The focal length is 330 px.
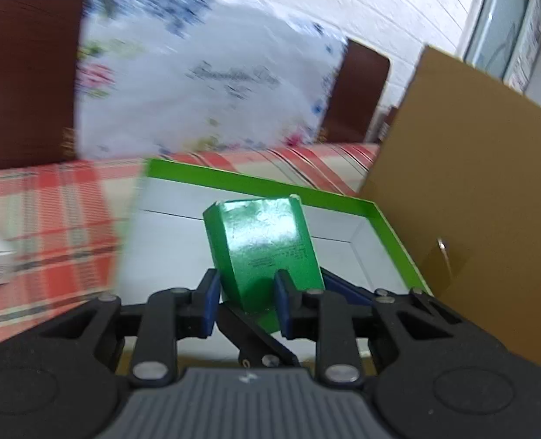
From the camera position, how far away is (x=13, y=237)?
0.775 ft

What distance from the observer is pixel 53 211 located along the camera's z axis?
11.11 inches

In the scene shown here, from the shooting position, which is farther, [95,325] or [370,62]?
[370,62]

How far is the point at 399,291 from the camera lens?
31.5cm

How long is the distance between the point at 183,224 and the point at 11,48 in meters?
0.284

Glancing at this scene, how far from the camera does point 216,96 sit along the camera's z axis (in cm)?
45.1

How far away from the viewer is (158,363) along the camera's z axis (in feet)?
0.209

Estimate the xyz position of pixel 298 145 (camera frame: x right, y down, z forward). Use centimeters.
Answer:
(5.7, -14.8, 64.0)

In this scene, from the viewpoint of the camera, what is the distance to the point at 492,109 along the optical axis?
25.7cm

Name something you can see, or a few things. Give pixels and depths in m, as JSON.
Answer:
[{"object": "tabletop", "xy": [49, 204], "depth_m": 0.288}, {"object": "green carton", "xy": [263, 243], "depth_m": 0.150}, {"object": "green-rimmed tray", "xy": [378, 220], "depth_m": 0.374}]

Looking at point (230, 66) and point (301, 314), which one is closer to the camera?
point (301, 314)

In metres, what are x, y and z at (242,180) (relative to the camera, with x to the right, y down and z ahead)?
(-0.029, -0.040, 0.332)

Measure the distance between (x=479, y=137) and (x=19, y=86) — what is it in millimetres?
501

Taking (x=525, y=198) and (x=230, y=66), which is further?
(x=230, y=66)

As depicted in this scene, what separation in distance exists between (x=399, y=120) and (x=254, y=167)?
0.232 m

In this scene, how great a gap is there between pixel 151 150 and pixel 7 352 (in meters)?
0.425

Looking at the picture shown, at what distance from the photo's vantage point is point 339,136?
725mm

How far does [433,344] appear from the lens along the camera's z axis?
6.8cm
